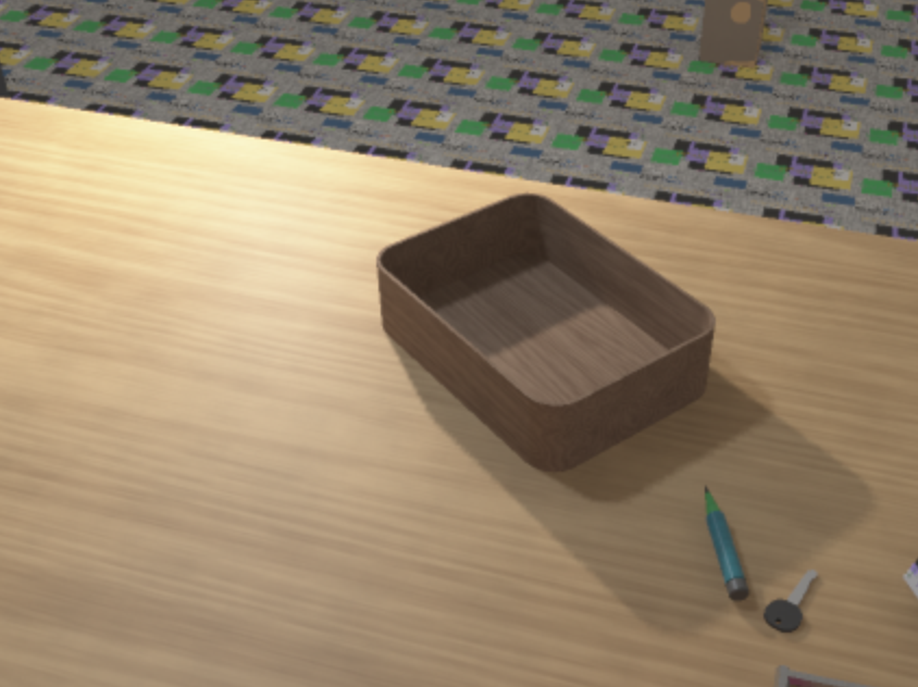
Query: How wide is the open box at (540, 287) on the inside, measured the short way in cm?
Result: 15.5 cm
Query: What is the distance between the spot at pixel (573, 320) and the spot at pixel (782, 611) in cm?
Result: 30.4 cm
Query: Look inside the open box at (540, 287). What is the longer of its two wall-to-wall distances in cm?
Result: 21.7 cm
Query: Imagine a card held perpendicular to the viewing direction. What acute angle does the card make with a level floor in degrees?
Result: 51°
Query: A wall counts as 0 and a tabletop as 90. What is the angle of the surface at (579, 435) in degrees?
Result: 0°
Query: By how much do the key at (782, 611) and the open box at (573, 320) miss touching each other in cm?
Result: 15.8 cm
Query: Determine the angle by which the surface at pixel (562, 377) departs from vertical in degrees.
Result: 90°
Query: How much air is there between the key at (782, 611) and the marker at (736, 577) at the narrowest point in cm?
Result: 1.2 cm
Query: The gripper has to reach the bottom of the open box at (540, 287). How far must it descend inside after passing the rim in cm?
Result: 5.8 cm
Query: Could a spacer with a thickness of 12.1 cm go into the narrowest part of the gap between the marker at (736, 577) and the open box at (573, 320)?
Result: no
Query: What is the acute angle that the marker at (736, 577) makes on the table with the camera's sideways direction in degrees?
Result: 86°
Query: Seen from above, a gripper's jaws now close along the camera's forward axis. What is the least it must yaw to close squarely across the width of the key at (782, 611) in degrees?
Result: 51°
